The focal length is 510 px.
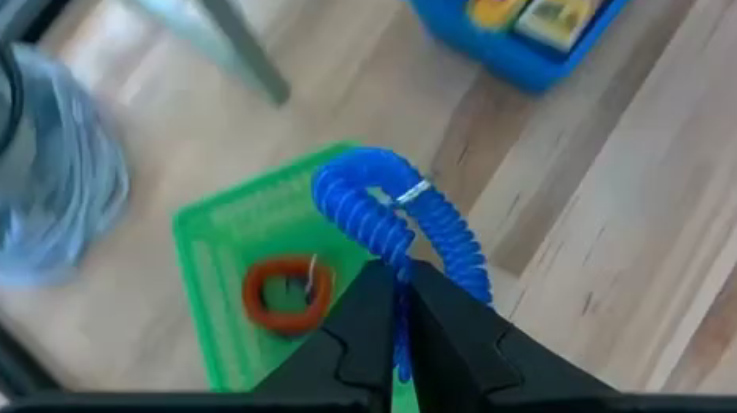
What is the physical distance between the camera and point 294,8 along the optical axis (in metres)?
0.366

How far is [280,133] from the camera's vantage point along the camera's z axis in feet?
1.127

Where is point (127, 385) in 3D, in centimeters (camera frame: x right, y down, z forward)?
(-15.5, 11.5, 32.0)

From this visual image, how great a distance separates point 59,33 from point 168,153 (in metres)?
0.155

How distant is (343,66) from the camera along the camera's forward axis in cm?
34.7

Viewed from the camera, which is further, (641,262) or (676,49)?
(676,49)

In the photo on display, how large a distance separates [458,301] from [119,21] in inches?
15.95

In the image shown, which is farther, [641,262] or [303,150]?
[303,150]

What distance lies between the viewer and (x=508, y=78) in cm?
31.6

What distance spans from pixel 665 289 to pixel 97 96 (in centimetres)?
40.0

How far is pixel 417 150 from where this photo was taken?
12.79 inches

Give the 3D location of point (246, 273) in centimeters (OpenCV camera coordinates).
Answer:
(-7.3, 4.0, 30.4)

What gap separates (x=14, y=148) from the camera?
25.5 centimetres

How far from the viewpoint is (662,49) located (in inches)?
12.35

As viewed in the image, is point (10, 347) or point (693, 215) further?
point (10, 347)

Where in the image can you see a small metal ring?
(409, 194)

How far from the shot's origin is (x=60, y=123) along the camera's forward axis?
33.0cm

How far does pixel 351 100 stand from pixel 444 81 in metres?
0.062

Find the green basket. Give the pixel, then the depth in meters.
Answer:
[234, 246], 0.319 meters
